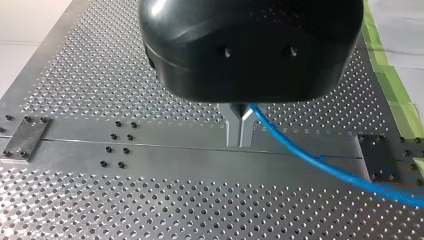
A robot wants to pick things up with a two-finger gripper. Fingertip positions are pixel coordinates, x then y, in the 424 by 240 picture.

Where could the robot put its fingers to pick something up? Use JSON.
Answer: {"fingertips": [[284, 166], [305, 145]]}

